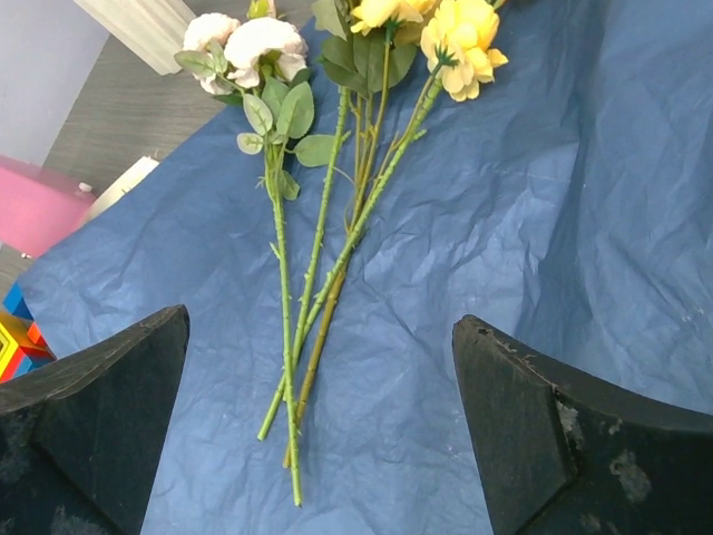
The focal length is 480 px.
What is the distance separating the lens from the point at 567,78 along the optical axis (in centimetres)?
30.7

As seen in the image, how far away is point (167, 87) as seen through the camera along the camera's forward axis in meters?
0.56

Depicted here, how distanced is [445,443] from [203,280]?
242 millimetres

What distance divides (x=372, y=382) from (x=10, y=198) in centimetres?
41.1

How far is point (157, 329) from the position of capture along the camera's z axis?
0.12 meters

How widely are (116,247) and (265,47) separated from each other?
23.9 centimetres

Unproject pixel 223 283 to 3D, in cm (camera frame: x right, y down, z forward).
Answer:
(-11.3, 1.4, 40.2)

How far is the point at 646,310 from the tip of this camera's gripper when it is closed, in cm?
14.0

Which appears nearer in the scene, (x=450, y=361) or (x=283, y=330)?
(x=450, y=361)

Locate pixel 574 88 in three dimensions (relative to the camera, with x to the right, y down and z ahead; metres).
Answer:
(0.130, -0.107, 0.295)

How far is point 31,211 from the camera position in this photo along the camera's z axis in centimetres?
47.4

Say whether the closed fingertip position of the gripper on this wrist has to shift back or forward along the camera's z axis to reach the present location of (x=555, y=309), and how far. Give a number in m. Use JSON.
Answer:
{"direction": "forward", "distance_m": 0.099}

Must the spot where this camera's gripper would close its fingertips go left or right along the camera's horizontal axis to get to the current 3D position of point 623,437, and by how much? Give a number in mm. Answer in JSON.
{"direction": "right", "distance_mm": 49}

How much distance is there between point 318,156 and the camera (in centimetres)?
40.3

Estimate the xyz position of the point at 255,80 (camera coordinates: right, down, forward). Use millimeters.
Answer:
(-94, -173, 440)

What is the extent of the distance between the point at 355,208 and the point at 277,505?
215 millimetres

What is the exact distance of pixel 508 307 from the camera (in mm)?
281

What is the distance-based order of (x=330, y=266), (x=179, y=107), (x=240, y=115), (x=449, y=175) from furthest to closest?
1. (x=179, y=107)
2. (x=240, y=115)
3. (x=330, y=266)
4. (x=449, y=175)

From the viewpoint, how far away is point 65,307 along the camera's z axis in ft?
1.46

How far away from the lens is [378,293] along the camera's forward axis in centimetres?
33.9

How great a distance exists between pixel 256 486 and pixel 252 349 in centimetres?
9.8

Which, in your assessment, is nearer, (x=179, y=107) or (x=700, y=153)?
(x=700, y=153)

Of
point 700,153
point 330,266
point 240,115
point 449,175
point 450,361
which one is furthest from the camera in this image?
point 240,115

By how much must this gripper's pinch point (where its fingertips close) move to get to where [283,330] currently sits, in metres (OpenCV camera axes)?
(-0.044, 0.031, 0.216)

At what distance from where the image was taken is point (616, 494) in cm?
6.9

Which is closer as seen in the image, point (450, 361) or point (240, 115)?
point (450, 361)

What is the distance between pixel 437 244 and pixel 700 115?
0.502 ft
